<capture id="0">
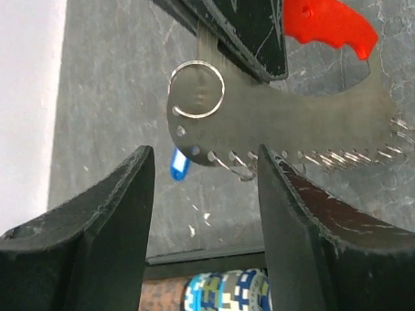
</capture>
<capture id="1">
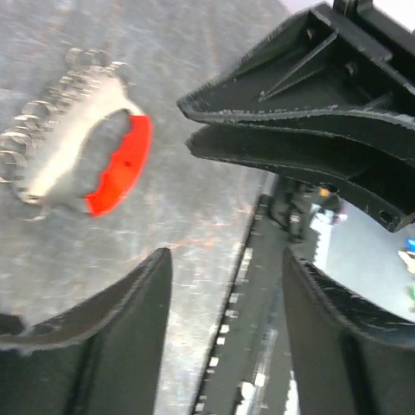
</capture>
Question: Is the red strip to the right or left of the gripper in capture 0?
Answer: Right

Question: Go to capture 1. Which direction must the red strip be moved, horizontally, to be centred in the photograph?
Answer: Right

